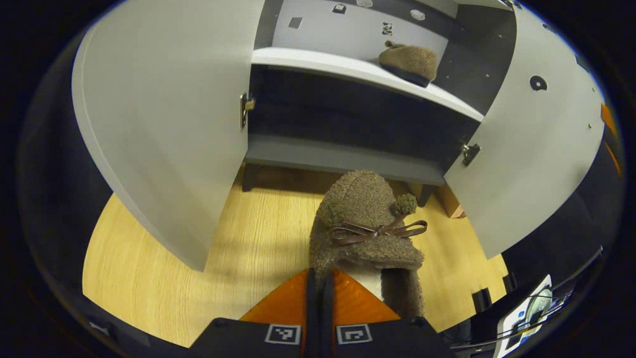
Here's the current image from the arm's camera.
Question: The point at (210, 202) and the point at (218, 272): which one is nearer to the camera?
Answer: the point at (210, 202)

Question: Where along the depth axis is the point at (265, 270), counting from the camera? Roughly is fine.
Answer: 0.34 metres

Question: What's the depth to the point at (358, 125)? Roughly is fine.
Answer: 0.59 metres

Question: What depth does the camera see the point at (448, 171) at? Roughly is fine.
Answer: 0.45 metres

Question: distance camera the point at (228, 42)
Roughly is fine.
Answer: 0.16 metres

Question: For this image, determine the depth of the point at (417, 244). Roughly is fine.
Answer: 0.44 metres

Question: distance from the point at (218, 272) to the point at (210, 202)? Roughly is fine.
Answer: 0.19 metres

